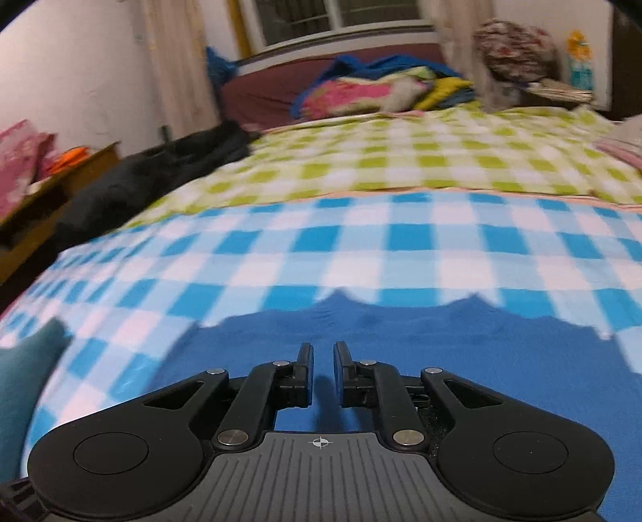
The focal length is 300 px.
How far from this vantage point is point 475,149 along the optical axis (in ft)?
1.69

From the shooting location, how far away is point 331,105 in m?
1.42

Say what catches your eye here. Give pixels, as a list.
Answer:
- sweater (441,361)

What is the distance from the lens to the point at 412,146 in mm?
573

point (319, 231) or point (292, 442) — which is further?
point (319, 231)

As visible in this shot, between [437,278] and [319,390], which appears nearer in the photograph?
[319,390]

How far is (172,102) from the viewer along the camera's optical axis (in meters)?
1.73

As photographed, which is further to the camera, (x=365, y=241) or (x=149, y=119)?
(x=149, y=119)

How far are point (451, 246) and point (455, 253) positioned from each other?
1.3 cm

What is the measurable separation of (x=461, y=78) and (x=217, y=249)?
167.4cm

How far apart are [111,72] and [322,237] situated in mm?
2281

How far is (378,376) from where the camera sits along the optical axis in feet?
0.29

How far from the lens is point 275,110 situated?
1801mm

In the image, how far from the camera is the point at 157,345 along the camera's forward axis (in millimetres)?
261

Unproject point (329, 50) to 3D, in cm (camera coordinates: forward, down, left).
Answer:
(158.7, -151.6, -5.8)

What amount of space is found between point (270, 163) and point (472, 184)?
1.434 ft

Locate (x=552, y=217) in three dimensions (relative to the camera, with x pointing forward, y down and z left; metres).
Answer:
(0.307, -0.080, -0.308)

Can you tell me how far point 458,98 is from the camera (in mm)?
1230
